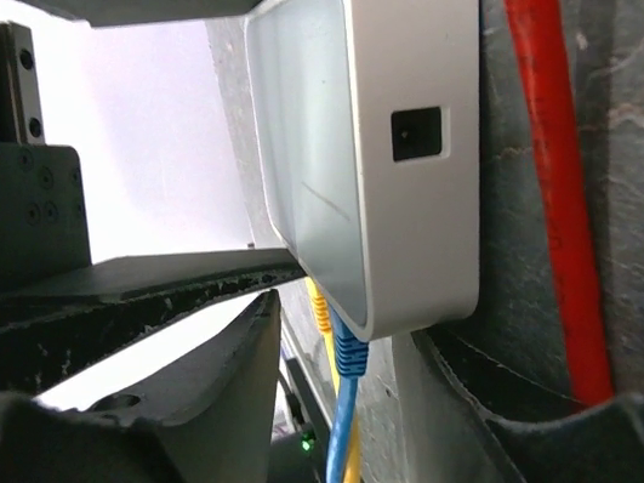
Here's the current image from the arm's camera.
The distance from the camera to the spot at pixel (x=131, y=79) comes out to 20.9 inches.
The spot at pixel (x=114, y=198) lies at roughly 22.6 inches from the camera.
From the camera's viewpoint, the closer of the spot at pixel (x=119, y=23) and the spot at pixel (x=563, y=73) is the spot at pixel (x=563, y=73).
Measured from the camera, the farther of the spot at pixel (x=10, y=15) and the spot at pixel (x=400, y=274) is the spot at pixel (x=10, y=15).
